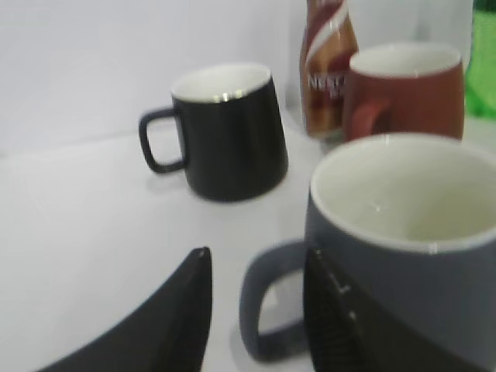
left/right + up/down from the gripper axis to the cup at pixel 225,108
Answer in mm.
20 mm to the left, then 22 mm up

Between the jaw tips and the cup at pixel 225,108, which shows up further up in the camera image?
the cup at pixel 225,108

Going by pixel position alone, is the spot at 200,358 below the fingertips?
yes

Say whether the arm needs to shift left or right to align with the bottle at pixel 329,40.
right

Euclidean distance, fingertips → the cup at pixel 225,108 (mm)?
~171 mm

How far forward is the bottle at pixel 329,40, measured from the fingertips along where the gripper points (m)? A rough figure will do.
~0.25 m

